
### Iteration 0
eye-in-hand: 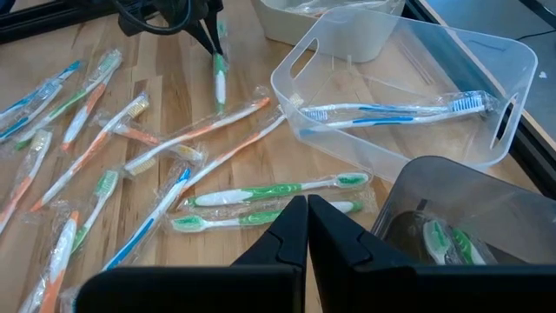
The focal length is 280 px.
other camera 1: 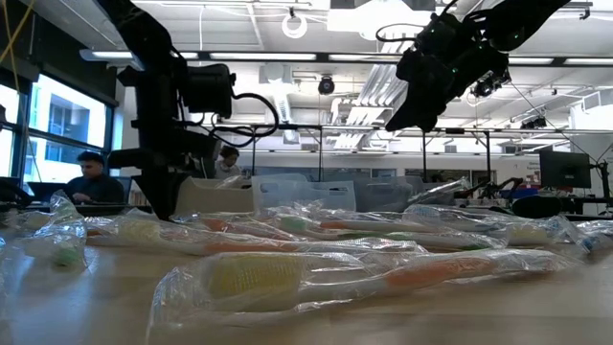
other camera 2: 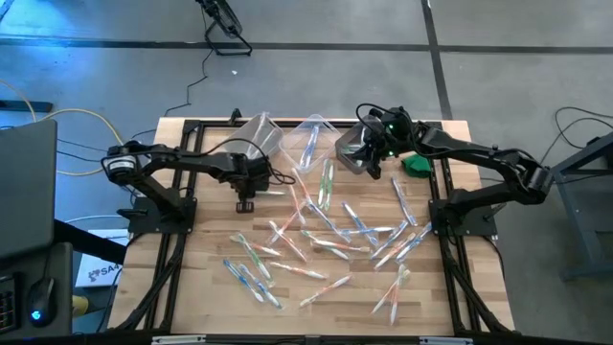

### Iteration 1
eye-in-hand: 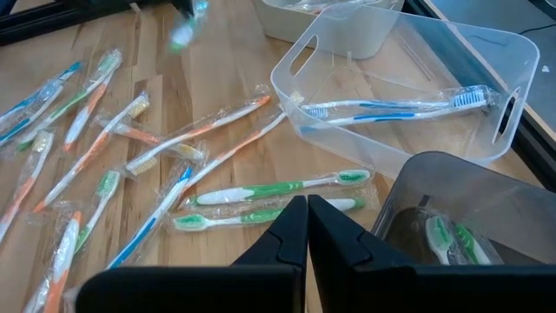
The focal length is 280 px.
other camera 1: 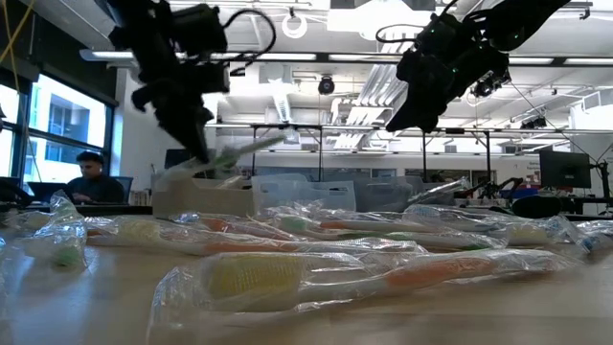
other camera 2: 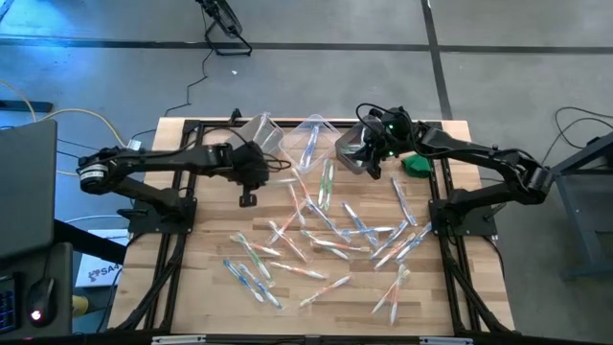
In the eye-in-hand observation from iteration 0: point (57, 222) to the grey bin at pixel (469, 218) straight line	412 millimetres
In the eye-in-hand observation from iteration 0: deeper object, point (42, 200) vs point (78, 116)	Point (78, 116)
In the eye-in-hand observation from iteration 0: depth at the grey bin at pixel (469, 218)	234 millimetres
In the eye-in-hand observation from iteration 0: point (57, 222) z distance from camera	307 millimetres
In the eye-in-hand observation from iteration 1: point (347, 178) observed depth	277 millimetres
